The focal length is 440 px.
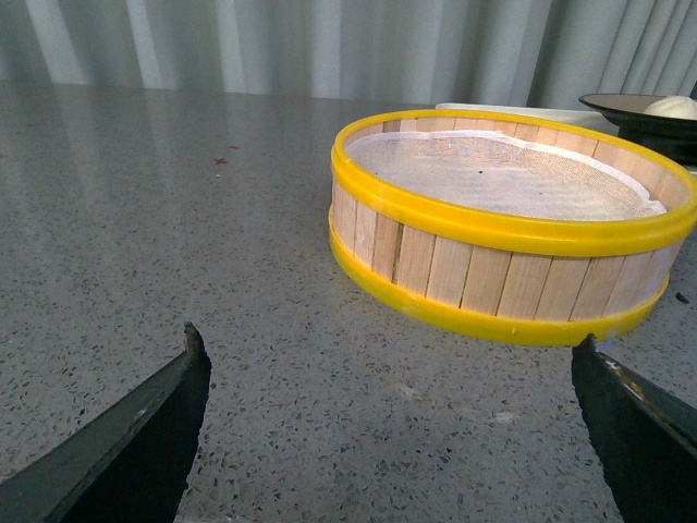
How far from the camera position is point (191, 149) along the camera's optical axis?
46.4 cm

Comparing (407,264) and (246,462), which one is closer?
(246,462)

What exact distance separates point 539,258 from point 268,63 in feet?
2.159

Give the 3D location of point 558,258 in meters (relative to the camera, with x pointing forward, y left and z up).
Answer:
(0.193, -0.094, 0.004)

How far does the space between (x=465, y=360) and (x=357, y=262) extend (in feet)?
0.265

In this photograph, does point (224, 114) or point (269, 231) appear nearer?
point (269, 231)

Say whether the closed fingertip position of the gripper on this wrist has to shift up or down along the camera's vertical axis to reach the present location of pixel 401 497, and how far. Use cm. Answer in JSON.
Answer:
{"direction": "down", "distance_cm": 5.7}

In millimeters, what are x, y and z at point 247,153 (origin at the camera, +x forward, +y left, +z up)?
(461, 107, 122)

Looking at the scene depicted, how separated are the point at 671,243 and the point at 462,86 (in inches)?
23.80

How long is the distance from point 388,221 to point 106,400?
148 millimetres

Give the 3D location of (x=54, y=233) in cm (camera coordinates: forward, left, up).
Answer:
(29.3, 20.0, 2.3)

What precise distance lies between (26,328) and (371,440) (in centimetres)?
17.7

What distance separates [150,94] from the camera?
0.717 m

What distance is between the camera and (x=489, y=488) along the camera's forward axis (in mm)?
150

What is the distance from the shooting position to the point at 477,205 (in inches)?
11.50

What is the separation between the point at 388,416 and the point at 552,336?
97mm

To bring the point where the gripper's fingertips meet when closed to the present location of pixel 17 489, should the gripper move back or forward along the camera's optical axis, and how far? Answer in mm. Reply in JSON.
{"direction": "back", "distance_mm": 43}

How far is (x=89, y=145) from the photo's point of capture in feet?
1.517

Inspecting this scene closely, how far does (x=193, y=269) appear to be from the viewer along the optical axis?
0.860 ft

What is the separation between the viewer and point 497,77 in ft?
2.285

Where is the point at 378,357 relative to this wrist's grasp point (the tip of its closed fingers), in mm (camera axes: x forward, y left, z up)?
(103, -5, -21)

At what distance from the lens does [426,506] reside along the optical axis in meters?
0.144

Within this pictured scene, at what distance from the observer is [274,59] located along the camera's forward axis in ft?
2.356

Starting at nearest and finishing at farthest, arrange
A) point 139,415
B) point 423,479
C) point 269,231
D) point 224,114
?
point 139,415
point 423,479
point 269,231
point 224,114

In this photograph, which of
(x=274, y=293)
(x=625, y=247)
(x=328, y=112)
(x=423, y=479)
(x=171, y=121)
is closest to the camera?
(x=423, y=479)

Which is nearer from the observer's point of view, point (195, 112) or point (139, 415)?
point (139, 415)

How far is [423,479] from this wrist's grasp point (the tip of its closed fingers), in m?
0.076
